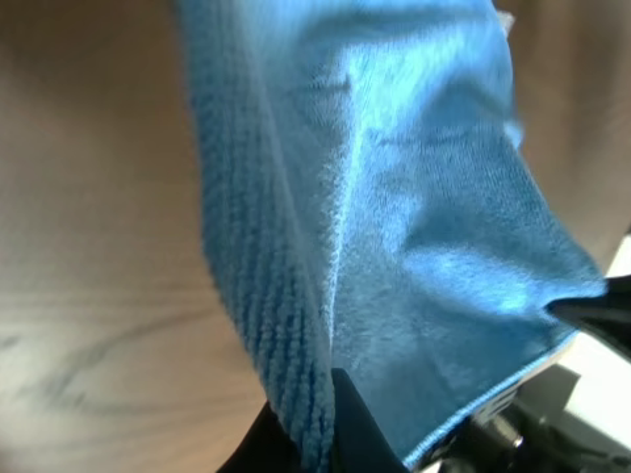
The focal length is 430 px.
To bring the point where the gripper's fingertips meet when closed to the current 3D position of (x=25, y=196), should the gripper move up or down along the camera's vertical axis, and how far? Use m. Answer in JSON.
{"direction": "up", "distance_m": 0.051}

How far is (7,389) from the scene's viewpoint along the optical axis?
20.0 cm

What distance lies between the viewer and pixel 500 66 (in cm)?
28.8

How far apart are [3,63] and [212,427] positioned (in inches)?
10.06

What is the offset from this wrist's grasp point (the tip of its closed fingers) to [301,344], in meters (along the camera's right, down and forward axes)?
(0.000, -0.014, -0.017)

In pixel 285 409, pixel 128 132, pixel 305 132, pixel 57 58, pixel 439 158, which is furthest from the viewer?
pixel 439 158

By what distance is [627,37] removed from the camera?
53.5 cm

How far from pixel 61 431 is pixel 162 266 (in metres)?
0.105

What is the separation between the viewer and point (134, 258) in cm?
21.8

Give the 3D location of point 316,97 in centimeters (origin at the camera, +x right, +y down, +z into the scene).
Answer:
(0.0, -7.2, 22.1)

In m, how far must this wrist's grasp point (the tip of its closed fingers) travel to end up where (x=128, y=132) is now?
0.152

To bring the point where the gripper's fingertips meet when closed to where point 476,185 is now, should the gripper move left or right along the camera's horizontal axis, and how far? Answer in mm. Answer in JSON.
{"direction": "right", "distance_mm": 97}

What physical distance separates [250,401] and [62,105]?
24.0cm

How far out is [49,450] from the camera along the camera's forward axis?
0.227 meters

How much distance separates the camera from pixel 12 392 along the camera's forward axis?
0.203 metres

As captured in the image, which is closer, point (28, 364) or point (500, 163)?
point (28, 364)

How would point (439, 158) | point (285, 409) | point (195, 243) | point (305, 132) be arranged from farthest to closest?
1. point (439, 158)
2. point (195, 243)
3. point (305, 132)
4. point (285, 409)

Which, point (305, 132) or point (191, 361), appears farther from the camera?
point (191, 361)

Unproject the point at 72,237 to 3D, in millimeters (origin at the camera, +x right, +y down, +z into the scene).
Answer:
(-112, 0, 194)

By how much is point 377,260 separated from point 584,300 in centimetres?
10.6

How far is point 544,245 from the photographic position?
0.754 feet

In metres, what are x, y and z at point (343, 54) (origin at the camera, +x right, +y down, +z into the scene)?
(0.015, -0.097, 0.226)

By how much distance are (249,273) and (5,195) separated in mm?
143

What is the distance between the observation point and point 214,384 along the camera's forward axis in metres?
0.290

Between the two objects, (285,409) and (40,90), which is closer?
(285,409)

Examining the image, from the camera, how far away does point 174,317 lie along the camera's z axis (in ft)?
0.813

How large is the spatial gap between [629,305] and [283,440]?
0.708 feet
